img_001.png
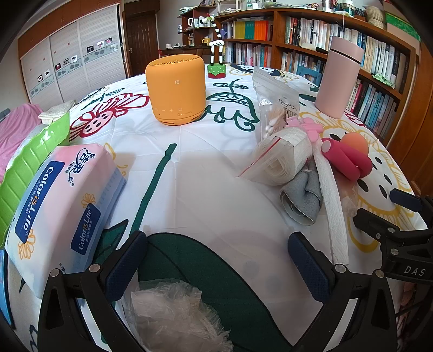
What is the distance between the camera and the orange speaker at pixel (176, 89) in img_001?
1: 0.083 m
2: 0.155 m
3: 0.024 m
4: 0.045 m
2
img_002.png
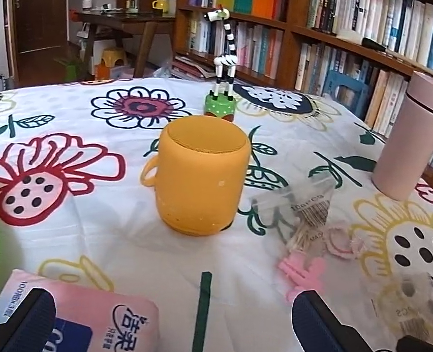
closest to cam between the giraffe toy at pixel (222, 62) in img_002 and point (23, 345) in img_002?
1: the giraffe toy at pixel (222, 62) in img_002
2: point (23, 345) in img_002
2
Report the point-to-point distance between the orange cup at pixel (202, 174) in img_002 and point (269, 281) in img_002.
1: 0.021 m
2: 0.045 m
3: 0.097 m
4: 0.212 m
3
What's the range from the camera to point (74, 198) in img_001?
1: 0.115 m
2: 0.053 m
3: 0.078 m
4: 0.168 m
3
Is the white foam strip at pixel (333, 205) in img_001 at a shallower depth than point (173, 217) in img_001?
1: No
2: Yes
2
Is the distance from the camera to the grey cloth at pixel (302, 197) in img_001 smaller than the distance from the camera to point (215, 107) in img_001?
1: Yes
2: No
1
